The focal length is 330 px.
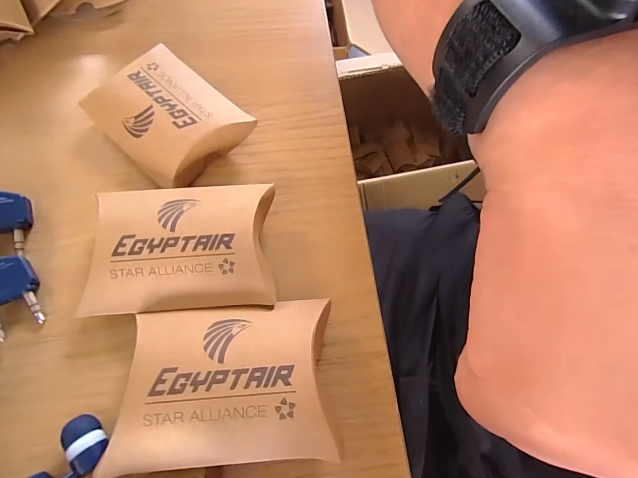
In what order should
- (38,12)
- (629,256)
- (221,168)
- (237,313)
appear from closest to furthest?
1. (629,256)
2. (237,313)
3. (221,168)
4. (38,12)

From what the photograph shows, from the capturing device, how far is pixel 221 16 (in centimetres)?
21.7

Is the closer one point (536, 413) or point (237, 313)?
point (536, 413)

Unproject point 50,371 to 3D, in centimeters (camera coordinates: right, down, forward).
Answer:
(-10.6, 5.3, 13.1)

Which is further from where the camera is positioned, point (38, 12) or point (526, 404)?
point (38, 12)

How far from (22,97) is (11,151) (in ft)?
0.120

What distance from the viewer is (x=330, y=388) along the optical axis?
131 mm

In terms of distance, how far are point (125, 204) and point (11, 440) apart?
0.097 metres

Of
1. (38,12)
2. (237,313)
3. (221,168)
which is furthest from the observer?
(38,12)

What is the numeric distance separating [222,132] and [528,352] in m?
0.148

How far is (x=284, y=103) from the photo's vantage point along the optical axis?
188mm

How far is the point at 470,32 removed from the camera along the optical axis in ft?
0.317

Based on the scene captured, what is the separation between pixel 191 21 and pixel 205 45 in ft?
0.084

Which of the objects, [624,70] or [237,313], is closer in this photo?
[624,70]

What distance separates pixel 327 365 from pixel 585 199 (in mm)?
101

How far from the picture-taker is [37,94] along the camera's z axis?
18.5 cm

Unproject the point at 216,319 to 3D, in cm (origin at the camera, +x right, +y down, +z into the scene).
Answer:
(-4.0, 3.1, 12.8)

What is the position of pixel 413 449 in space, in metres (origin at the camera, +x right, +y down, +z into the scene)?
(0.090, 0.199, 0.314)

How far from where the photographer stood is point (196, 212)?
0.458ft

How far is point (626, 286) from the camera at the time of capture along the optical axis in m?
0.077

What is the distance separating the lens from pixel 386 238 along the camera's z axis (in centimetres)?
43.5

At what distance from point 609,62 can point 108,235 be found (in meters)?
0.174

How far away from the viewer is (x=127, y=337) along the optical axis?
0.449 feet
